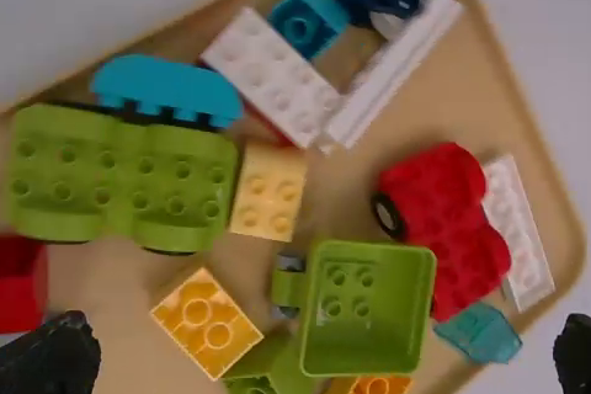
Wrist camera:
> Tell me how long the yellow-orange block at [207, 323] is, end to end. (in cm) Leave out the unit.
4.9
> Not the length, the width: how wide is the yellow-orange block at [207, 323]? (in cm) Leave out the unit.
3.3
